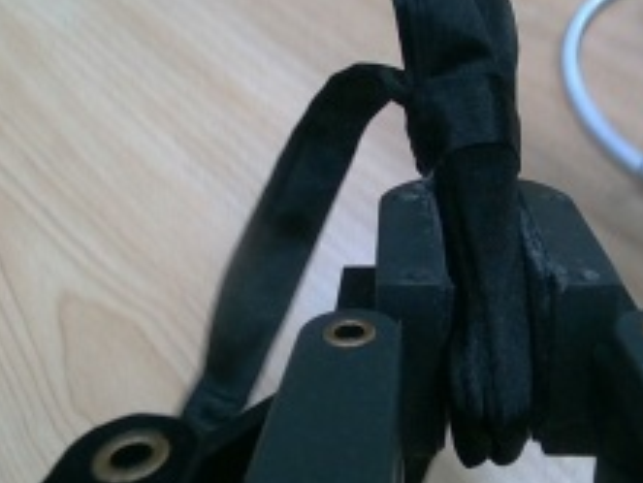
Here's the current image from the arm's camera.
**Question:** What is the depth value of the point at 228,106, in cm?
**Answer:** 21.9 cm

**Question:** What is the depth value of the point at 542,324, in cm?
**Answer:** 7.7 cm

**Question:** What is the depth value of the point at 170,274, in cm?
**Answer:** 18.4 cm

**Question:** What is the depth value of the point at 117,109, in cm?
**Answer:** 22.5 cm

**Question:** What is the depth value of the point at 568,333, in cm?
**Answer:** 7.4 cm

**Question:** What is the depth value of the point at 583,132, in cm?
**Answer:** 19.1 cm

**Question:** What depth would a depth sensor at the camera report for the point at 62,397, in cm?
**Answer:** 16.8 cm

**Question:** So how far is the point at 117,109 from the point at 568,333, in cm?
**Answer:** 18.9 cm

